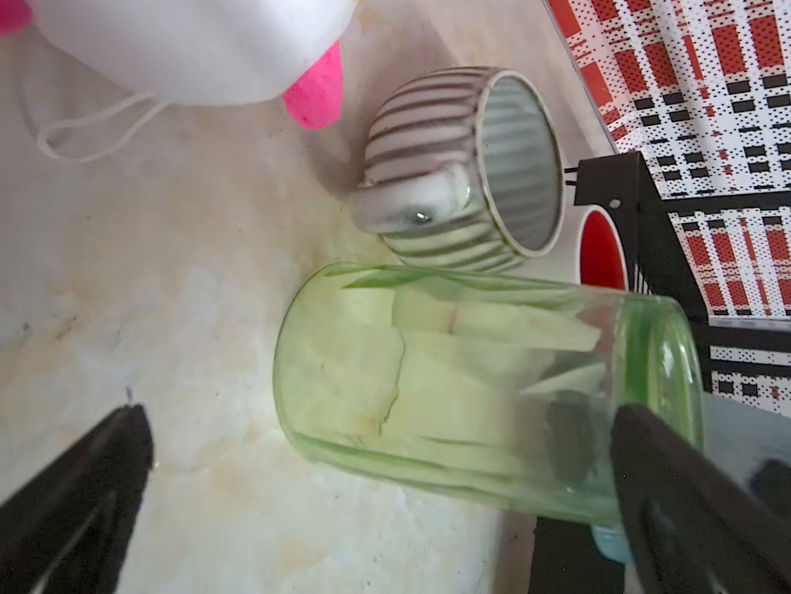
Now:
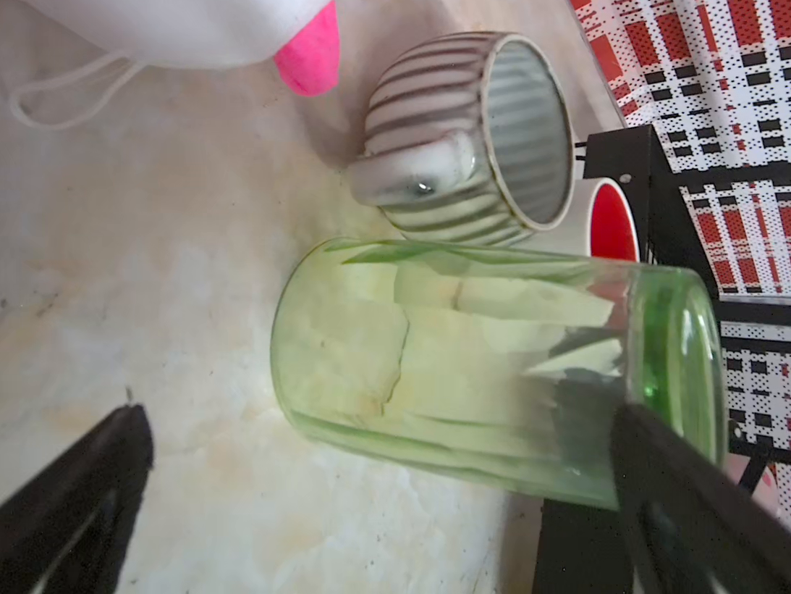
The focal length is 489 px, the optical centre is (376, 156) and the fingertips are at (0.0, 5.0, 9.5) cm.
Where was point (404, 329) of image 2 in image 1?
[401, 352]
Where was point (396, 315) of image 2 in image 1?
[394, 338]
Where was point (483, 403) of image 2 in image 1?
[478, 423]
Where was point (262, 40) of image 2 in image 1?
[274, 80]
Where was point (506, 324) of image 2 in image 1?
[499, 348]
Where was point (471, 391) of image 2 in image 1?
[466, 412]
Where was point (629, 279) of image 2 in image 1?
[615, 307]
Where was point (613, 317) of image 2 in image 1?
[600, 343]
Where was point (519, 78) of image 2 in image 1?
[512, 110]
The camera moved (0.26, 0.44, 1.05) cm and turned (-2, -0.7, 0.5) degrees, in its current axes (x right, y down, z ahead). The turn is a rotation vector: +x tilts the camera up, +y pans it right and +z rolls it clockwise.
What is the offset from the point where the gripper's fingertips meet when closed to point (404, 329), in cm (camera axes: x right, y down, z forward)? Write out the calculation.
Match in image 1: (401, 352)
Lens distortion: small
Corrected for the turn = (401, 352) rotated by (2, 0.7, -0.5) degrees = (408, 332)
Disparity in x = 408 − 404 = 4 px, too small to triangulate
Depth ≈ 15.8 cm
Right of the camera ≈ 0.9 cm
Down from the camera ≈ 5.3 cm
Offset = (right, down, depth) − fingertips = (0.9, 5.3, 15.8) − (0.0, 5.0, 9.5) = (0.9, 0.3, 6.3) cm
Would closing now pinch that exact spot? no
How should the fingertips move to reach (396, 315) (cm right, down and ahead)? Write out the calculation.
Match in image 1: (394, 338)
Lens distortion: small
Corrected for the turn = (394, 338) rotated by (2, 0.7, -0.5) degrees = (401, 319)
Disparity in x = 401 − 396 = 5 px, too small to triangulate
Depth ≈ 16.2 cm
Right of the camera ≈ 0.7 cm
Down from the camera ≈ 4.9 cm
Offset = (right, down, depth) − fingertips = (0.7, 4.9, 16.2) − (0.0, 5.0, 9.5) = (0.7, -0.1, 6.7) cm
Would closing now pinch that exact spot? no
